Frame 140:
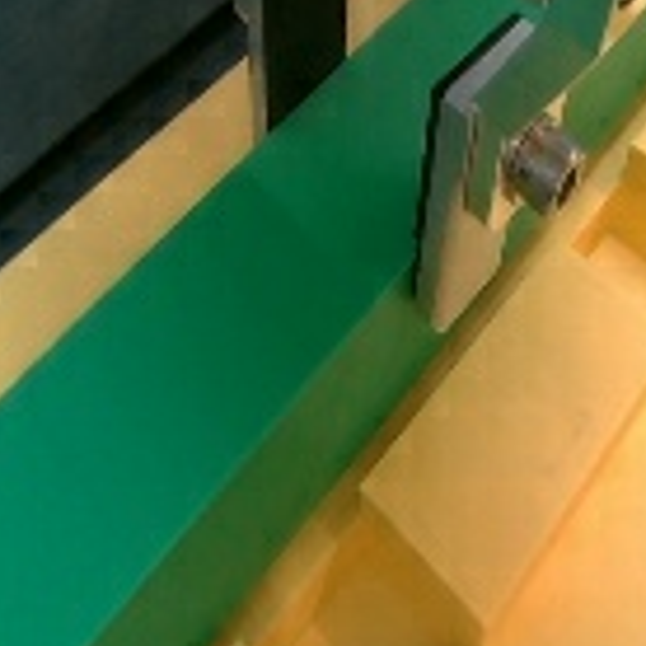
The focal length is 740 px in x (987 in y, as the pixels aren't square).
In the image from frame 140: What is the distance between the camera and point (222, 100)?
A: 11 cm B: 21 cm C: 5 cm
B

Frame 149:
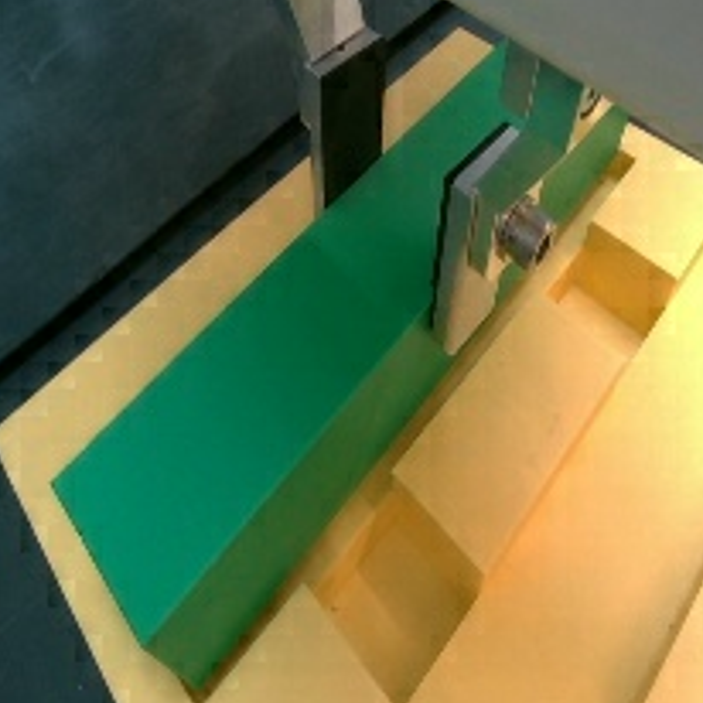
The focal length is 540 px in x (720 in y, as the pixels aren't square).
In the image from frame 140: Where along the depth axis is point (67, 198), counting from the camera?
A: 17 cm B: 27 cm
B

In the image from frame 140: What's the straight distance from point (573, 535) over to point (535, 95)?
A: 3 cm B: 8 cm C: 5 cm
B

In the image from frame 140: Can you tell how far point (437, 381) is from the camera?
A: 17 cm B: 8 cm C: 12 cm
A

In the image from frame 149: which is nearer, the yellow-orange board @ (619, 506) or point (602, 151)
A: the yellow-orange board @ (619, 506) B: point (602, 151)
A

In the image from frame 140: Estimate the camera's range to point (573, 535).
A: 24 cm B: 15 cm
B

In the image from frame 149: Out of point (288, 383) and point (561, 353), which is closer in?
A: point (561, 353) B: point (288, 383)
B

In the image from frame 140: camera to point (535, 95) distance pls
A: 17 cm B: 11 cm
B

